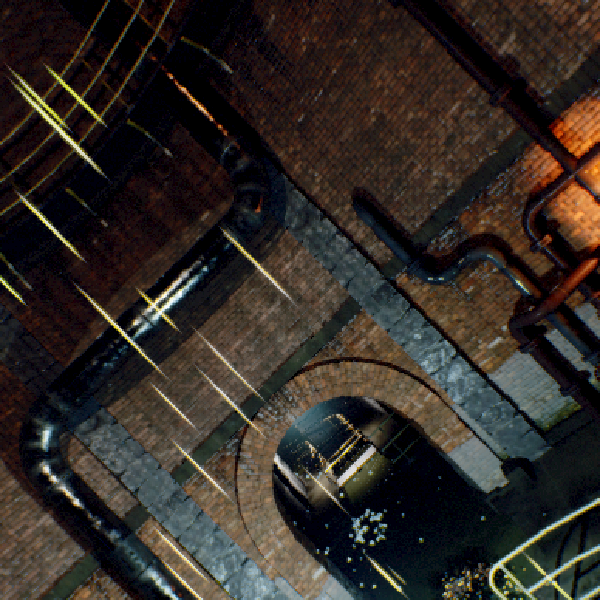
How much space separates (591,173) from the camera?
7.49 metres

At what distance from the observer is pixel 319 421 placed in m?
26.2

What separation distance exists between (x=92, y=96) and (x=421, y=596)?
11.6m

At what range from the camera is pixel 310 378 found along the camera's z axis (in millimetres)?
9446

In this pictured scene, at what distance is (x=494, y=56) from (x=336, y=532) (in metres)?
12.0

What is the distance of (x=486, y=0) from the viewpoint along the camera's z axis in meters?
7.37

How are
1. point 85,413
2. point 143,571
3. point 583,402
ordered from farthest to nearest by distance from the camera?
point 85,413 > point 583,402 > point 143,571

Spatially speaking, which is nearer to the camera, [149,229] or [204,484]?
[204,484]

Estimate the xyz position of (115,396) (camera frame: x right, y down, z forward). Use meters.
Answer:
(-3.49, 1.87, 9.16)

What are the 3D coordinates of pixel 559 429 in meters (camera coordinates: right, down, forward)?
(4.66, 2.36, 8.68)

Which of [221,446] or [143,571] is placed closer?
[143,571]

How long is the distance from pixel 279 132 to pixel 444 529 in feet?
29.5

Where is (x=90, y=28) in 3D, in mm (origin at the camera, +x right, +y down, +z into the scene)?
(-3548, -4493, 9087)

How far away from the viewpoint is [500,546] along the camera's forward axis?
8261 mm

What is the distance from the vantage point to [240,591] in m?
8.18

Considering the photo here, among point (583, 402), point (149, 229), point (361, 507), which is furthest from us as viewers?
point (361, 507)

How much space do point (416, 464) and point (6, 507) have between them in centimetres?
977

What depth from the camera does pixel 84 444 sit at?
8663 millimetres

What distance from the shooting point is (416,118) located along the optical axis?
8464 millimetres

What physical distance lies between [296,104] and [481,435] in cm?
691

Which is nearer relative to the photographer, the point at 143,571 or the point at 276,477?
the point at 143,571

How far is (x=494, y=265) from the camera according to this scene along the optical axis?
27.2 ft

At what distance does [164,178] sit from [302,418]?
19258 mm
